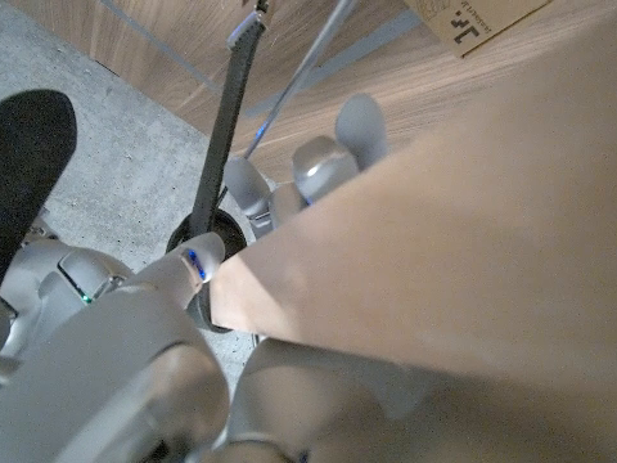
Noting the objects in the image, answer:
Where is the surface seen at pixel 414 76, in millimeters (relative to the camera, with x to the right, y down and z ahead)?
(130, -175, 360)

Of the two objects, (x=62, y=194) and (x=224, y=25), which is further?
(x=62, y=194)

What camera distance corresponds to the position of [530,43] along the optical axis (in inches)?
11.10

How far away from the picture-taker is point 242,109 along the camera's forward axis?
0.57 m

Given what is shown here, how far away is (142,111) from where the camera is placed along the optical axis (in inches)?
25.82

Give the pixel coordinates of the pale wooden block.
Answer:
[500,245]

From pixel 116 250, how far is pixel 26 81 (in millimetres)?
330

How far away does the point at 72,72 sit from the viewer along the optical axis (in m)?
0.57

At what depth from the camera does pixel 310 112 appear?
498 mm

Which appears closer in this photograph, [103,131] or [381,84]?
[381,84]

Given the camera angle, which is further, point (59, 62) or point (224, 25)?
point (59, 62)

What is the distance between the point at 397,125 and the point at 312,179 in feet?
1.34

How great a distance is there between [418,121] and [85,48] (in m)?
0.64

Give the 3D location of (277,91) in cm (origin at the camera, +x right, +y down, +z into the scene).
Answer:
(-5.3, -21.2, 47.8)

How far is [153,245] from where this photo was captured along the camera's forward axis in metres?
0.68

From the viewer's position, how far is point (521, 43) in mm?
284

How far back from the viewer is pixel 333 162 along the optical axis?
0.303 ft

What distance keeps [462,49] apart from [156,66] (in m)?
0.53
